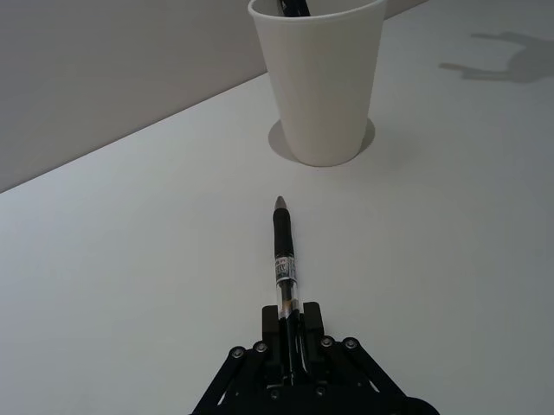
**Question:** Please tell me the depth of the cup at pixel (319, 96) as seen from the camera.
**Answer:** 0.217 meters

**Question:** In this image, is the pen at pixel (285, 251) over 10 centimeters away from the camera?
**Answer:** yes

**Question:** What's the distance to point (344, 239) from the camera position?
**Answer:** 0.218 meters

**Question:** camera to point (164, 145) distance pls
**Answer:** 0.321 meters

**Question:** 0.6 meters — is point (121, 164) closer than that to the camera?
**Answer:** yes

